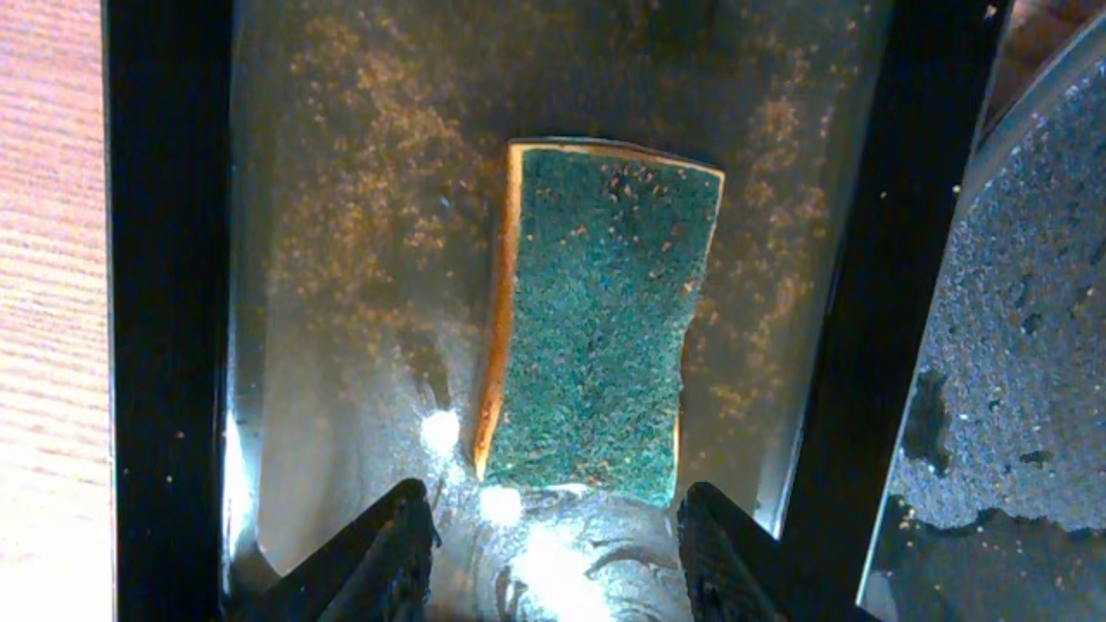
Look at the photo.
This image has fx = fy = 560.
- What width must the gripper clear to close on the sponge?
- It measures about 4.7 cm.
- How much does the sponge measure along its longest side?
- Around 8.5 cm long.
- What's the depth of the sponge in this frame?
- Around 13.3 cm.
